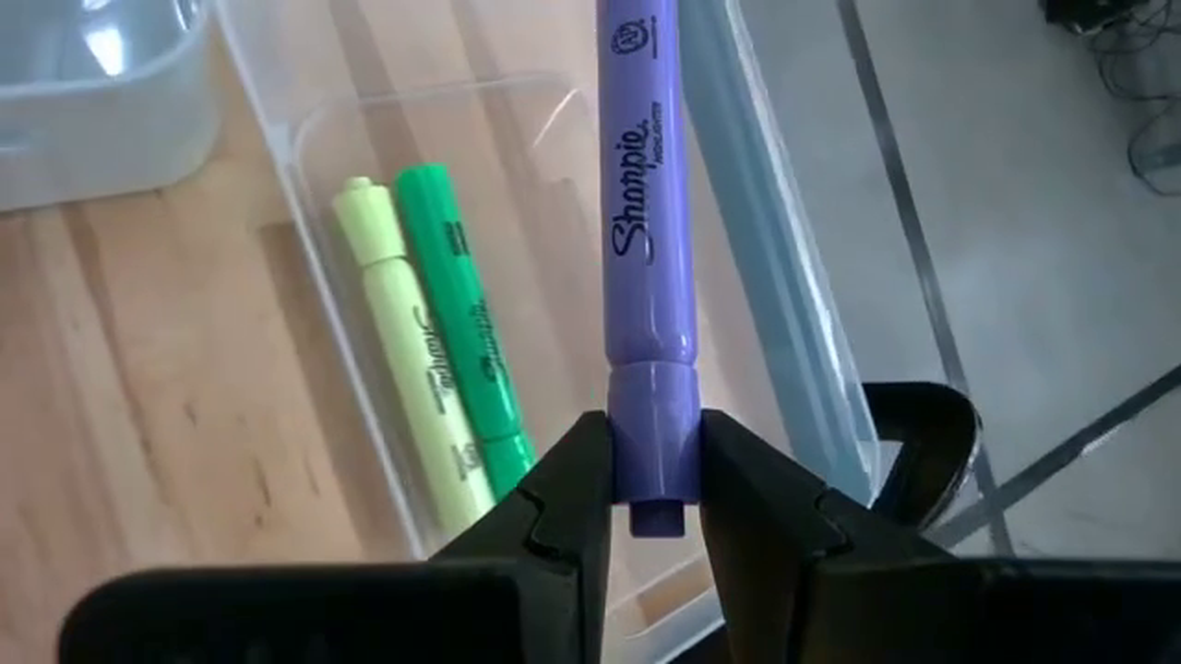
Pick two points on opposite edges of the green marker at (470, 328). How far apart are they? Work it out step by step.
Physical size ≈ 1.8 cm
Edge pixels: (439, 338), (492, 322)
Size in pixels = sqrt((492 - 439)^2 + (338 - 322)^2) = 55 px
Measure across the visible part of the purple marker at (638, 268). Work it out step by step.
Physical size ≈ 1.6 cm
Edge pixels: (603, 270), (693, 266)
Size in pixels = sqrt((693 - 603)^2 + (270 - 266)^2) = 90 px
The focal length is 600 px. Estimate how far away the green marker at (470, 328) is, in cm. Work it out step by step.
Depth = focal length * physical size / size in pixels = 600 * 1.8 / 55 = 19.6 cm
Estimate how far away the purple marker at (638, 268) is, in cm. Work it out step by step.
Depth = focal length * physical size / size in pixels = 600 * 1.6 / 90 = 10.7 cm
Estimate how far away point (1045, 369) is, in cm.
167.8
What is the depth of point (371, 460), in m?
0.20
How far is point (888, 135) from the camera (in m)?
1.51
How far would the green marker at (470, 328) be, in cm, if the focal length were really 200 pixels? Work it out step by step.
Depth = focal length * physical size / size in pixels = 200 * 1.8 / 55 = 6.5 cm
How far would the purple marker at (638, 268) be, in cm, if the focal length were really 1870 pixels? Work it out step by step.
Depth = focal length * physical size / size in pixels = 1870 * 1.6 / 90 = 33.2 cm
